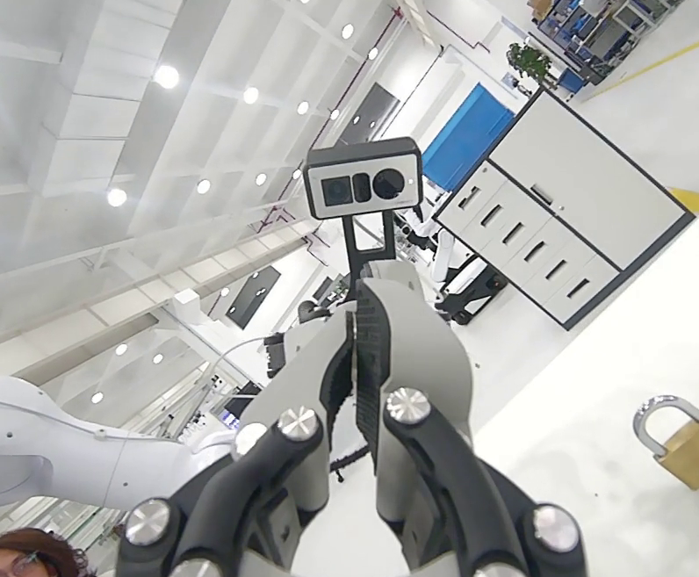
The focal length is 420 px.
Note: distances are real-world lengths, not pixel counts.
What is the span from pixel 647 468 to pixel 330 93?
22.012ft

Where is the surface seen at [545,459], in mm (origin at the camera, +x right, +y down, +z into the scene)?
(197, 168, 408)

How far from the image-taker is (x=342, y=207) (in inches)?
9.57

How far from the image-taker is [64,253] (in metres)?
3.890

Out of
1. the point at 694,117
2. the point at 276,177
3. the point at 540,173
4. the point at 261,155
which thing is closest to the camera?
the point at 540,173

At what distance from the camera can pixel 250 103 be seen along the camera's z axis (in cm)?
489.2

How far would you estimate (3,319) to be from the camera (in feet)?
11.967

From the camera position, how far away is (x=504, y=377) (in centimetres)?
246.0

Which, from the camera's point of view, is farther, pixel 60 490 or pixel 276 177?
pixel 276 177

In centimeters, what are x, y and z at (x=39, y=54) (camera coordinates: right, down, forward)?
(-203.4, -155.4, 264.1)

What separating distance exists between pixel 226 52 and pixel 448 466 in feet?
15.773

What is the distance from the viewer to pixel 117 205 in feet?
13.496

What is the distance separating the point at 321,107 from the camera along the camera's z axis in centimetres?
632.3

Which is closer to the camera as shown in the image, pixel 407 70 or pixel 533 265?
pixel 533 265

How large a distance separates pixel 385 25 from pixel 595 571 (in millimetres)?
6989

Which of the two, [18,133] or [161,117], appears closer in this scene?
[18,133]

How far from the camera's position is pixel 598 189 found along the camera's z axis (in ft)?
5.932

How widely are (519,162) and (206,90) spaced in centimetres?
351.0

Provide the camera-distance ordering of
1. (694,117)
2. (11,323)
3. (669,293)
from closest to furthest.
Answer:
(669,293), (694,117), (11,323)

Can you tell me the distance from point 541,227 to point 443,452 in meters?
2.040

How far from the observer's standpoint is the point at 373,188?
23.9 cm

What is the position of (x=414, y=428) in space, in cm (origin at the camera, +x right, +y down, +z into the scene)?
(1.3, 2.7, 8.2)

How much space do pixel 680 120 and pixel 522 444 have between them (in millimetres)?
3237
